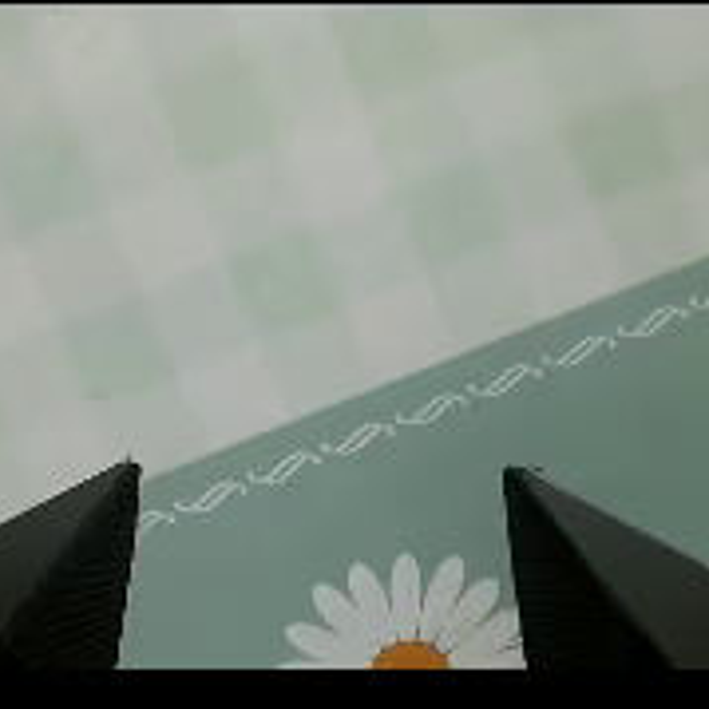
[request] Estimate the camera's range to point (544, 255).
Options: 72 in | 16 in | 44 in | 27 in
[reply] 16 in
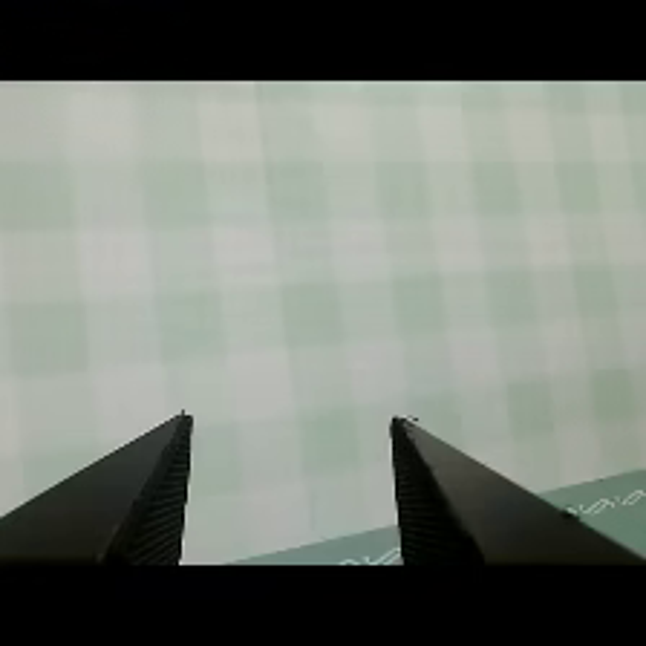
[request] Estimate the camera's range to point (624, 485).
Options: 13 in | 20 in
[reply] 20 in
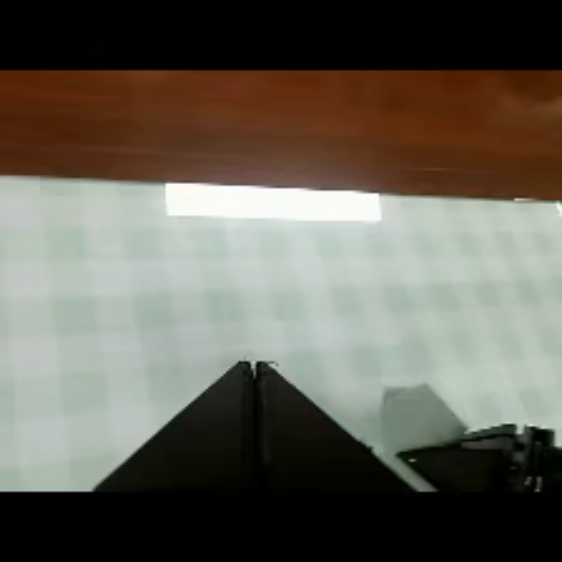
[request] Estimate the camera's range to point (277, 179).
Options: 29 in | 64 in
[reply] 29 in
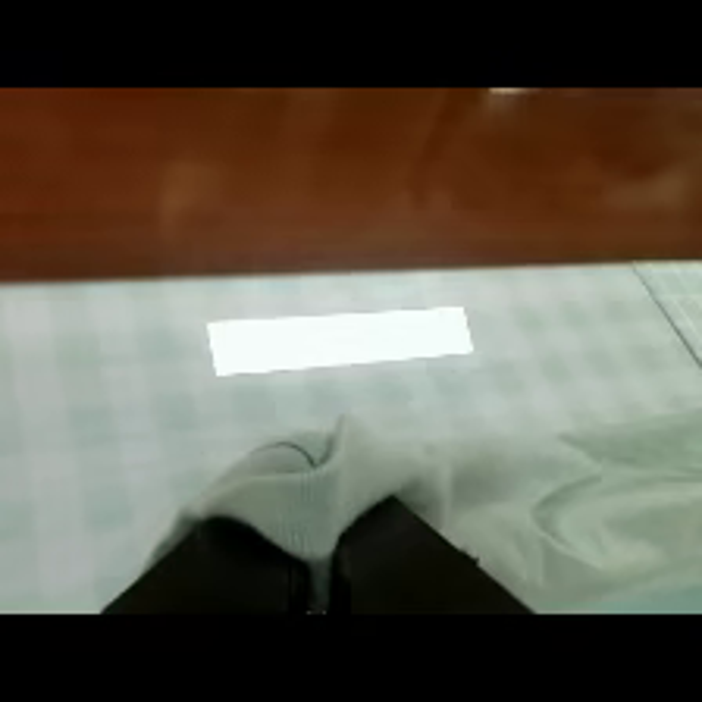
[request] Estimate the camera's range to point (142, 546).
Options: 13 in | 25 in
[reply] 25 in
